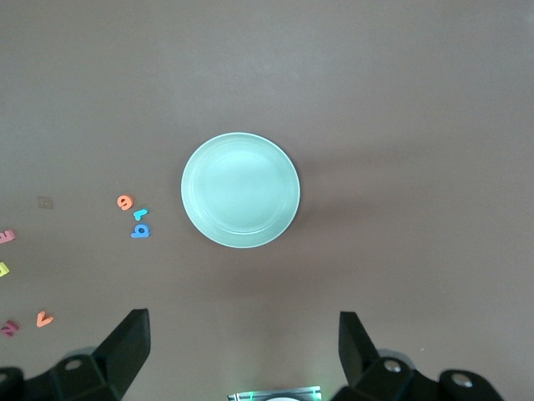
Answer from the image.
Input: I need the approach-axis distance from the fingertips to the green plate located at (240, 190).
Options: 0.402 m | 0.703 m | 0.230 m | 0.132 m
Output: 0.402 m
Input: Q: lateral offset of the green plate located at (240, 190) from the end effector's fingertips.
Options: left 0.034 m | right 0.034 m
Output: left 0.034 m
